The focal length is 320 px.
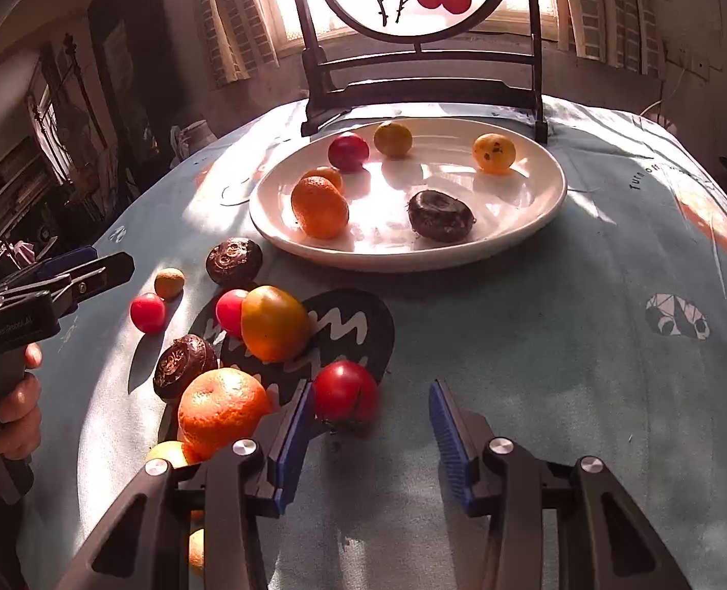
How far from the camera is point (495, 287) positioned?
0.173 metres

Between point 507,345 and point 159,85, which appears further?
point 159,85

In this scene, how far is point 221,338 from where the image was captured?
189 millimetres

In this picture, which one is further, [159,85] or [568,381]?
[159,85]

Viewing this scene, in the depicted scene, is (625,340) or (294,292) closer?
(625,340)

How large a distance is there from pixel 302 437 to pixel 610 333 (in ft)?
0.525

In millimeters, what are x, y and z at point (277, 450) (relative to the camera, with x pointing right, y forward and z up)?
(-24, 76, -42)

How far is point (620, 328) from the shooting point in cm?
13.0

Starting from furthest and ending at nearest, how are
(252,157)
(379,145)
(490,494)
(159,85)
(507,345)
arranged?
(159,85)
(252,157)
(379,145)
(507,345)
(490,494)

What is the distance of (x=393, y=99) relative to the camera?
422mm

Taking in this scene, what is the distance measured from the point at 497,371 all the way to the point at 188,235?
311mm

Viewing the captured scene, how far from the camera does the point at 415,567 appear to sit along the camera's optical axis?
85 mm

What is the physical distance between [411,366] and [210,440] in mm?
100

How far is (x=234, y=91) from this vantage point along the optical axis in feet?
3.683

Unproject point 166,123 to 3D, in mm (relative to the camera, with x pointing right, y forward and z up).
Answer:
(-1018, 1210, 893)

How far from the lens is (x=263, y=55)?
2.928ft

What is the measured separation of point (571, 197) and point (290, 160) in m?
0.267

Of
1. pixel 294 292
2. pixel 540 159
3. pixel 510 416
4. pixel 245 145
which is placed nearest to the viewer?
pixel 510 416

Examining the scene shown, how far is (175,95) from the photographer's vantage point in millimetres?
1161

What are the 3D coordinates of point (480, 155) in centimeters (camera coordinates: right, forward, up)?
(10.4, 25.1, 12.7)

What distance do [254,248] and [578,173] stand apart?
30.4 cm

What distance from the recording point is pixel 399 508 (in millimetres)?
106

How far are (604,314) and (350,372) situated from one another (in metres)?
0.143
